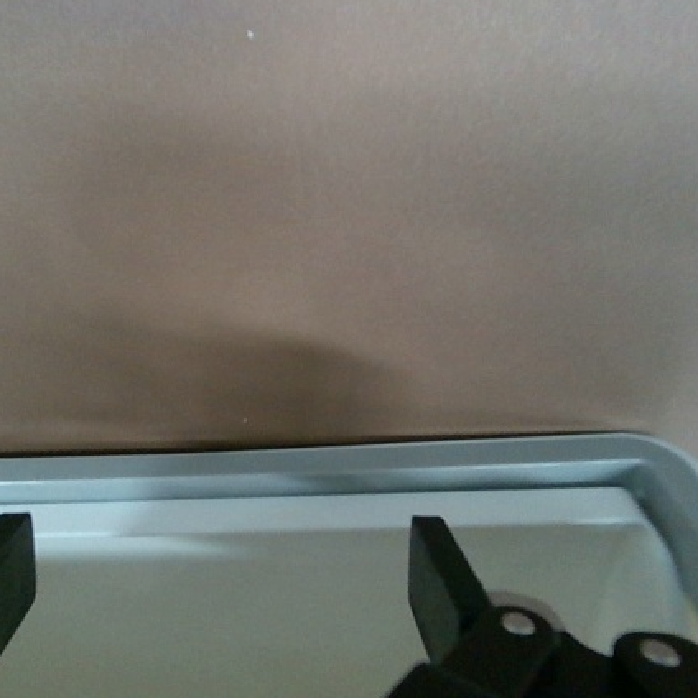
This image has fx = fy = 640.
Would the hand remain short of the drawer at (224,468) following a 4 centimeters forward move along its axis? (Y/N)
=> N.
